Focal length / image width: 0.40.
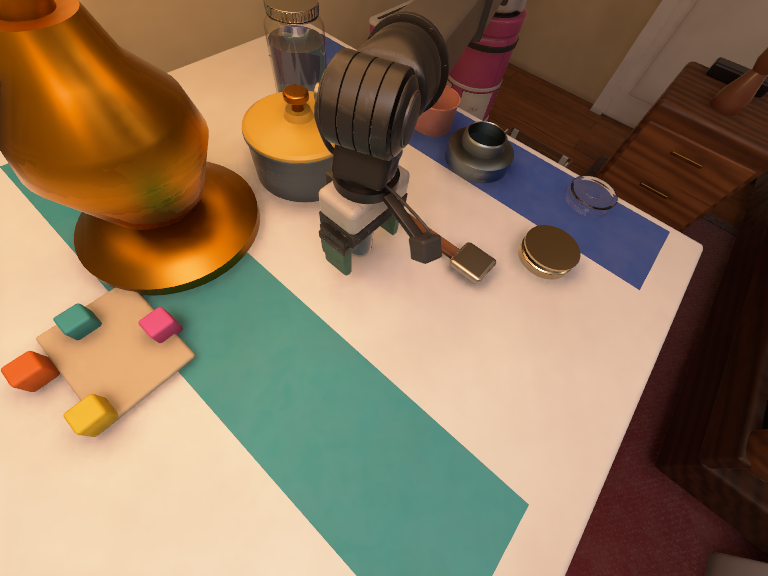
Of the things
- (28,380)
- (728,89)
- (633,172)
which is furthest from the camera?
(633,172)

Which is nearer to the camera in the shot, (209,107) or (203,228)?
(203,228)

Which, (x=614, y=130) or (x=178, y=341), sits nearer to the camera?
(x=178, y=341)

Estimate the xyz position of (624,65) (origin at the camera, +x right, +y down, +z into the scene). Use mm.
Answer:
(1471, -1361, 2010)

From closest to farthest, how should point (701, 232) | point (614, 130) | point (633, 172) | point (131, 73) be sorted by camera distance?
point (131, 73) → point (633, 172) → point (701, 232) → point (614, 130)

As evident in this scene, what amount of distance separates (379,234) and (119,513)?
1.425ft

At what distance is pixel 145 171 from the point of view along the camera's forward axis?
32.0 cm

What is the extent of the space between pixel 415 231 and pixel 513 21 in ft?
3.82

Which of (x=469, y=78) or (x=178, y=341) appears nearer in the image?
(x=178, y=341)

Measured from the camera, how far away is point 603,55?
2.12 metres

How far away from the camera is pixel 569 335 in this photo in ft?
1.48

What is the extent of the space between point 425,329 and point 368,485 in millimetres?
192

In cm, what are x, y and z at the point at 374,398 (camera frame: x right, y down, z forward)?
(-1.1, 13.1, 38.9)

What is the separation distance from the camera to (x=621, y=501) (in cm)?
109.6

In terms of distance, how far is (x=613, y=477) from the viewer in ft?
3.71

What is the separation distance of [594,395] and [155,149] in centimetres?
56.4

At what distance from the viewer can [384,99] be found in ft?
0.80

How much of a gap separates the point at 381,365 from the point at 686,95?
1.67 metres

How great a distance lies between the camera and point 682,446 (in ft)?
3.39

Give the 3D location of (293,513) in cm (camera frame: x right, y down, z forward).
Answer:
(-9.0, 22.5, 32.8)

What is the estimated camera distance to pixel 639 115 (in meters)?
2.12

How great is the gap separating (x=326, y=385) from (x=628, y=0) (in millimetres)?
2757

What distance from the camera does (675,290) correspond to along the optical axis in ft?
1.66
